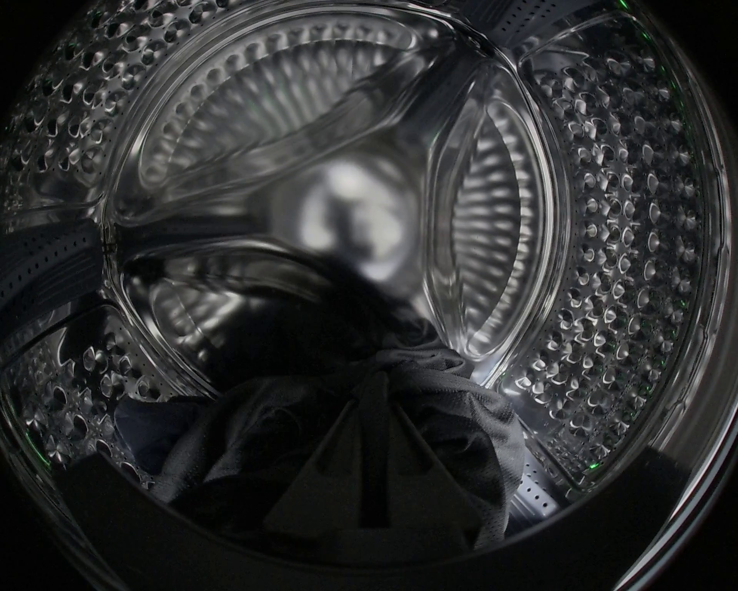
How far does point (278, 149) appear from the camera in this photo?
0.11 m

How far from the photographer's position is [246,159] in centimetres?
10.6
